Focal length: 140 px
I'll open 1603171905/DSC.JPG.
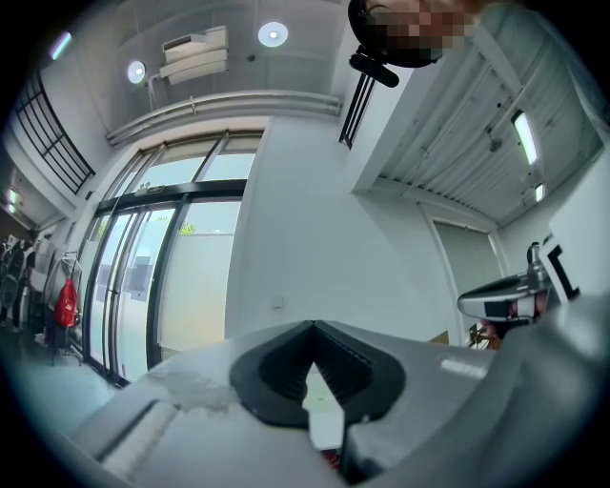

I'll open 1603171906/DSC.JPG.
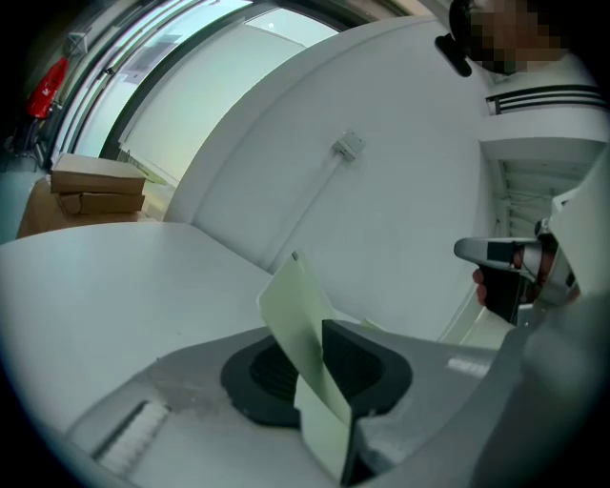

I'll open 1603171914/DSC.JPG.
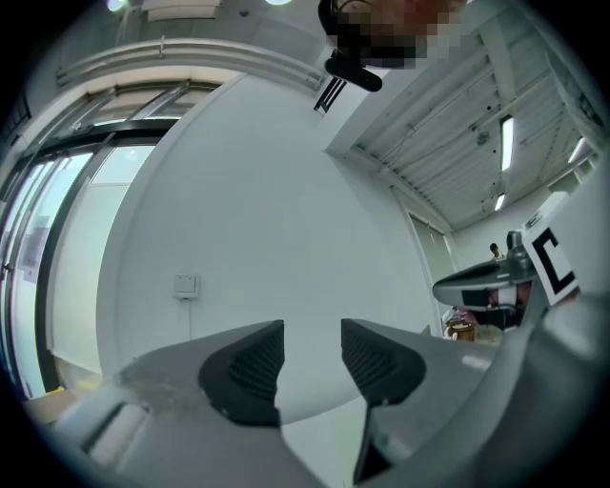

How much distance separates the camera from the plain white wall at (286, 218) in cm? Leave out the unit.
69.2

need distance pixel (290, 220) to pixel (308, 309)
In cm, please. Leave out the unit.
42.3

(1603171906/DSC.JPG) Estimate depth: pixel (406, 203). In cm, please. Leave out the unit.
53.6

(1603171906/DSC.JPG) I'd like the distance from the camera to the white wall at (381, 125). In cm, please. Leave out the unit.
42.4

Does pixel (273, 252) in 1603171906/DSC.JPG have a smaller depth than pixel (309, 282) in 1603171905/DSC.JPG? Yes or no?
Yes

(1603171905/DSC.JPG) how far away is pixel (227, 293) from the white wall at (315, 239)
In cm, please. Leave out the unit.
80.7

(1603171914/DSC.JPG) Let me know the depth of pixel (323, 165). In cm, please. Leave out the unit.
103.3

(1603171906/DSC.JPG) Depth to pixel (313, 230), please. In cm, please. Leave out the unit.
47.9

